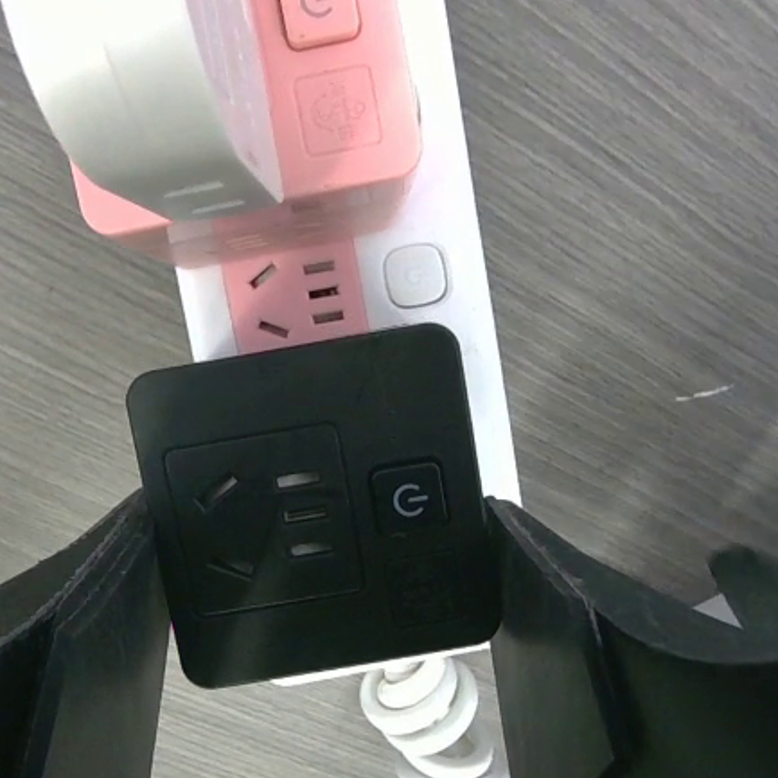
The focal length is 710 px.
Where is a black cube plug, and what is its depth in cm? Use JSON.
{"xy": [311, 478], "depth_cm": 12.3}
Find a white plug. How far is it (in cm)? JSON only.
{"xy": [148, 78], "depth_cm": 7.0}
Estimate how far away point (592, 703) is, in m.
0.082
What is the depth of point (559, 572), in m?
0.099
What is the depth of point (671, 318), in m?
0.260
